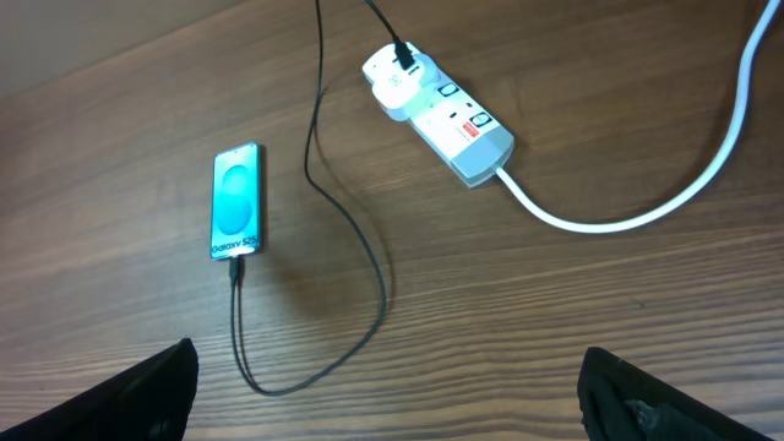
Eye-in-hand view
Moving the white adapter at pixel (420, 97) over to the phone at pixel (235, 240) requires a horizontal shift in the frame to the left.
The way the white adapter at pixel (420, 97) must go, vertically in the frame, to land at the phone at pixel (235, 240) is down.
